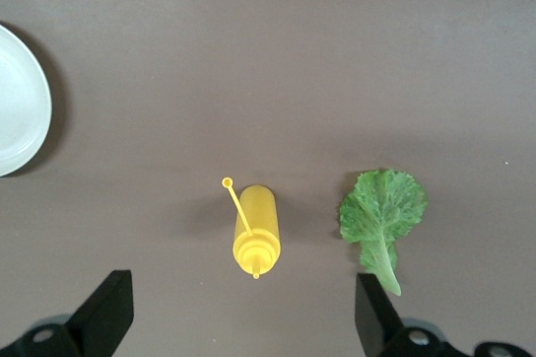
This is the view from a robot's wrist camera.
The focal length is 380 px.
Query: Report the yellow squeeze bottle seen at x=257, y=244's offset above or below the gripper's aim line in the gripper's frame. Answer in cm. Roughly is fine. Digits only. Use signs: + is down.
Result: 6
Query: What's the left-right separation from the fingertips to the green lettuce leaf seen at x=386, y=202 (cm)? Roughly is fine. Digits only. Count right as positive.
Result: 17
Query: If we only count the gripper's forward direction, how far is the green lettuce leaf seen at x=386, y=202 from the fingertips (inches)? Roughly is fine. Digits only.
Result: 13
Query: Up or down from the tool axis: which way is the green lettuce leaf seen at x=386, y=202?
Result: down
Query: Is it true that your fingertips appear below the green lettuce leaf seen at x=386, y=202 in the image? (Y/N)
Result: Y
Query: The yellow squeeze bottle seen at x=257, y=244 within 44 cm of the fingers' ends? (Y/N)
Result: Y
